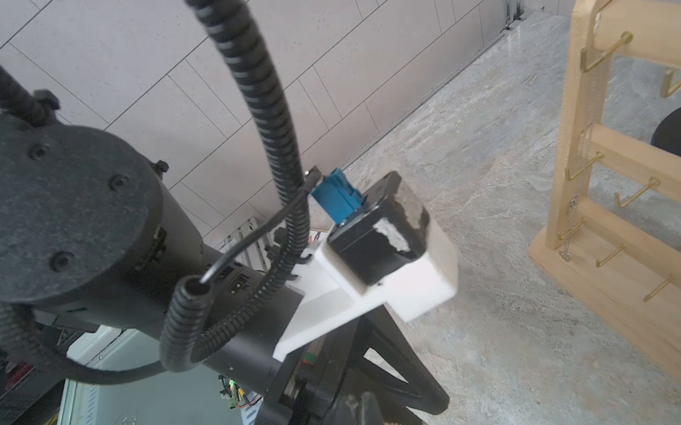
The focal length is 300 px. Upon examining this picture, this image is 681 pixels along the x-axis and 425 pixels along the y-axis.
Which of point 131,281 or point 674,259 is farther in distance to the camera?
point 674,259

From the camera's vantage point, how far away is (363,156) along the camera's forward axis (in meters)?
0.660

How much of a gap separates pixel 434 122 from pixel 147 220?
589 millimetres

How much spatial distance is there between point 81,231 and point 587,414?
0.421m

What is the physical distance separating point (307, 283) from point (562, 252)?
33.5cm

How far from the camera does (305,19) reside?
1.870 ft

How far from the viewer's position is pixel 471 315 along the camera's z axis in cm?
38.0

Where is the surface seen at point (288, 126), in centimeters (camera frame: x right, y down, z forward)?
(-1.5, -2.3, 9.2)

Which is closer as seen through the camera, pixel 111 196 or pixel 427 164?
pixel 111 196

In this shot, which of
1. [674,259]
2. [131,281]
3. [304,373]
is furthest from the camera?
[674,259]

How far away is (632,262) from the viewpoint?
255mm

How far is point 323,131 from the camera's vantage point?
2.283ft

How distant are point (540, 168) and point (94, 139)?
0.514m

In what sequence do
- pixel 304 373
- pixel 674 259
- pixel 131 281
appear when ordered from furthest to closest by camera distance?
pixel 674 259, pixel 304 373, pixel 131 281

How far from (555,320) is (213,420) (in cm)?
52.4

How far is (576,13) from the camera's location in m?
0.180

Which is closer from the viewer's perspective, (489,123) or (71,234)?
(71,234)

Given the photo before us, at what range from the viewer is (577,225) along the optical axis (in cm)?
29.3

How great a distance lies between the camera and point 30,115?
0.123 meters

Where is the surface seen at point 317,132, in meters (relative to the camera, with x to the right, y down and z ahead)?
(-0.050, -0.163, 0.690)

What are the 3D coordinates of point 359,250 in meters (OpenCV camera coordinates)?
(0.008, 0.015, 0.118)

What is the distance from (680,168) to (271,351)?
0.927ft

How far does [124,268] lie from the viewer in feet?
0.363
